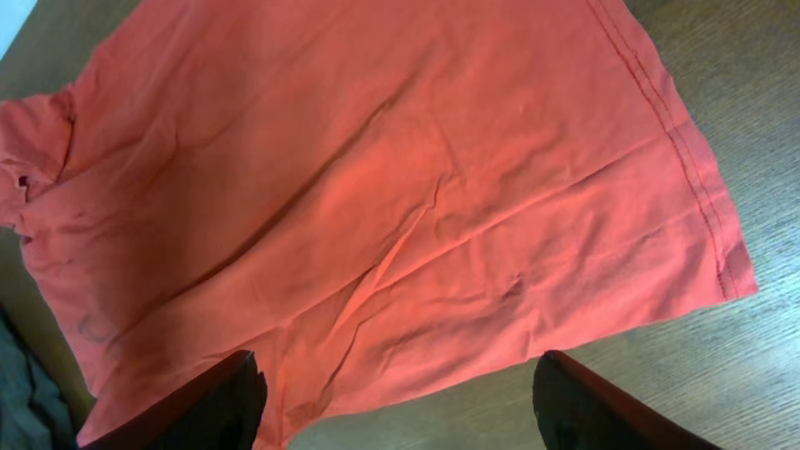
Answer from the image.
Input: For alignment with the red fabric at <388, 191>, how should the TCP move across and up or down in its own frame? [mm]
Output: Left: 9 mm; down: 44 mm.
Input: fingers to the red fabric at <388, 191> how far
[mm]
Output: 247 mm.
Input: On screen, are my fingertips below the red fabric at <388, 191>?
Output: Yes.
